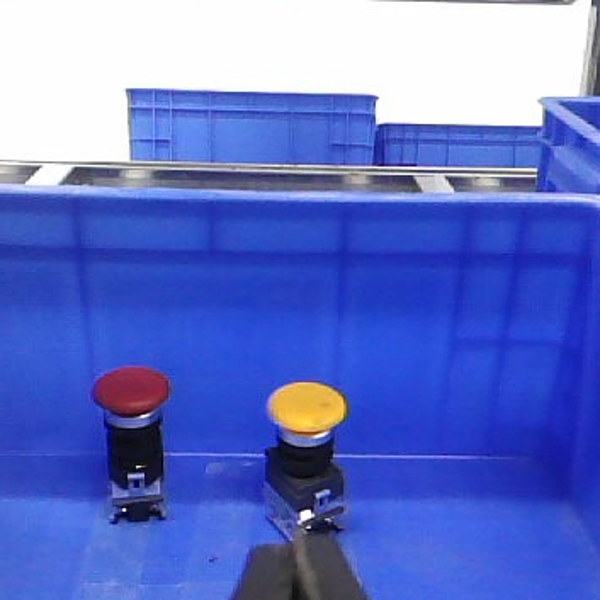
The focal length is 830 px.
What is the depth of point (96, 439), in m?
0.482
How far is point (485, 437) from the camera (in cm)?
47.9
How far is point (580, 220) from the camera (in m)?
0.422
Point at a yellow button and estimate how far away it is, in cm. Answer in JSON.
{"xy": [305, 407], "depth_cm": 39.3}
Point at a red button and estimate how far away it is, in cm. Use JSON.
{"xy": [131, 391], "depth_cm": 40.5}
